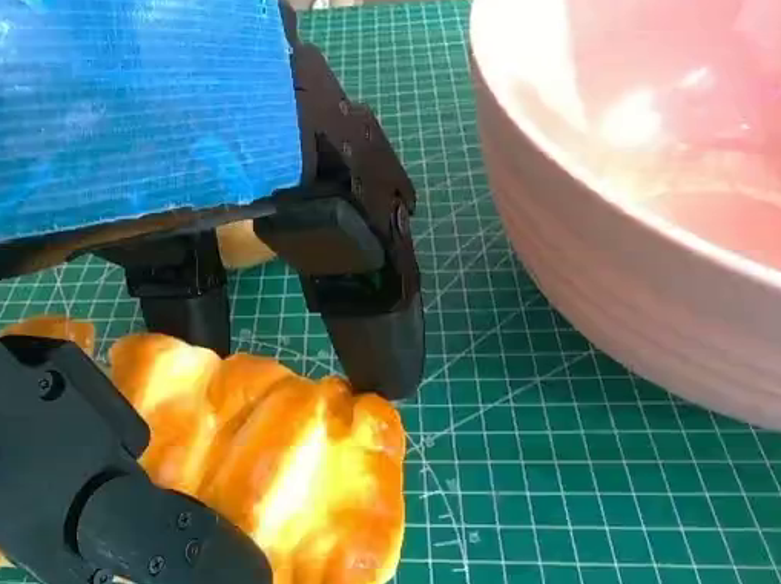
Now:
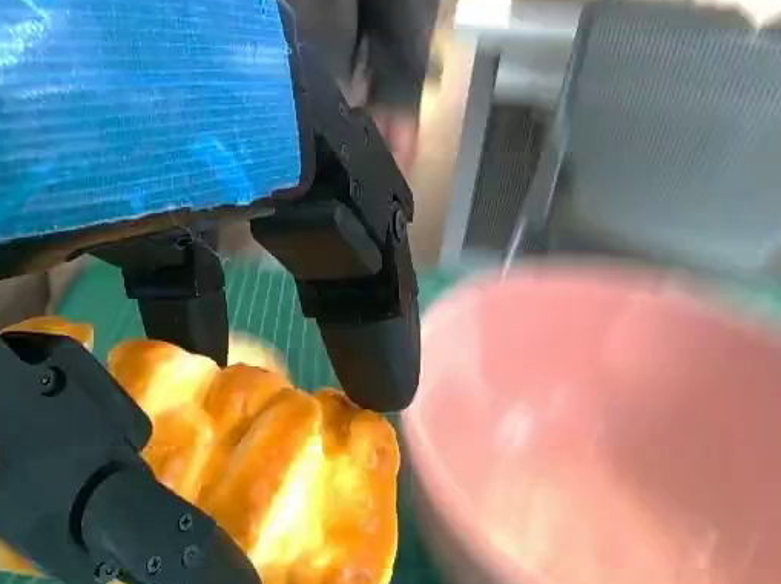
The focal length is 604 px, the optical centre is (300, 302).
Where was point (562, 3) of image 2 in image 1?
out of view
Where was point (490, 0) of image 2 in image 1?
out of view
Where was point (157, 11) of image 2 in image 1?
moved
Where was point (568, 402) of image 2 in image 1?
[694, 103]
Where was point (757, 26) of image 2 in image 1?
out of view
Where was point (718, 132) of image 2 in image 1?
out of view
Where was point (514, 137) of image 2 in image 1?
out of view
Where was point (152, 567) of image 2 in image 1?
on the gripper
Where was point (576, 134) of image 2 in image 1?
out of view
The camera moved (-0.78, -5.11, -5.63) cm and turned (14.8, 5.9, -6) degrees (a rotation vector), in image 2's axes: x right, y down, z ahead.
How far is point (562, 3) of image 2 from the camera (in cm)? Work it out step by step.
In image 1: out of view, so can't triangulate
Depth ≈ 102.8 cm
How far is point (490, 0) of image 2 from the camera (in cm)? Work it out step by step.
In image 1: out of view, so can't triangulate
Depth ≈ 105.2 cm
